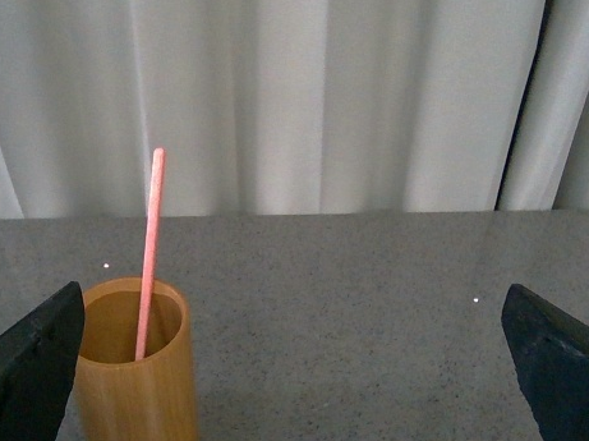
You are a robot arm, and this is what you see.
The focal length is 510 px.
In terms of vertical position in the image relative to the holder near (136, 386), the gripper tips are further up.
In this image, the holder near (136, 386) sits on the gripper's left.
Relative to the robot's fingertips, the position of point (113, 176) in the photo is higher.
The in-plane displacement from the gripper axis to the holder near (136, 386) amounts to 6.9 centimeters to the left and 17.7 centimeters down.
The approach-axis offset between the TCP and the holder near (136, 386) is 11.7 centimeters.
